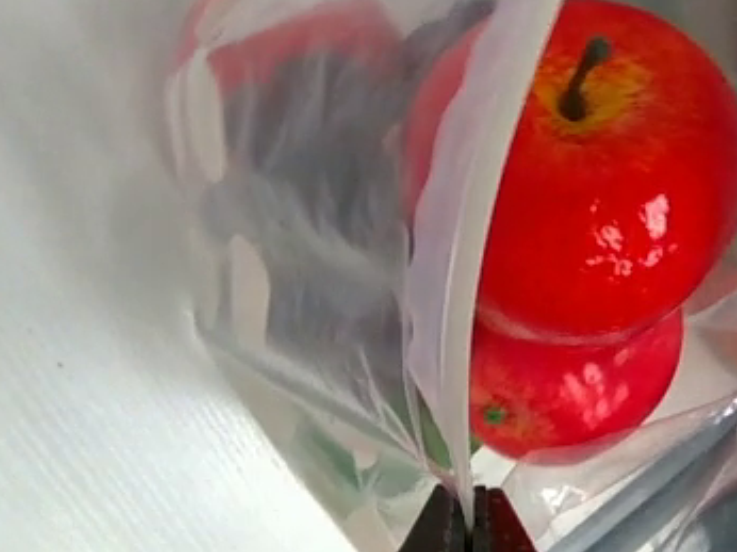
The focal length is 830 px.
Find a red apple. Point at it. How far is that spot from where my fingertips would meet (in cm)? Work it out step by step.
Where the fingertips would meet: at (476, 506), depth: about 14.9 cm
Red apple: at (627, 160), depth: about 15.6 cm
Ahead = object depth - fingertip depth = 15.6 - 14.9 = 0.7 cm
Right of the fingertips: about 2.8 cm
Down from the fingertips: about -6.4 cm
Distance = sqrt(ahead^2 + right^2 + down^2) = sqrt(0.7^2 + 2.8^2 + (-6.4)^2) = 7.0 cm
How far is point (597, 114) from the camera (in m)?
0.16
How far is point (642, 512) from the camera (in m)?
0.49
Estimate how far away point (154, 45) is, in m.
0.31
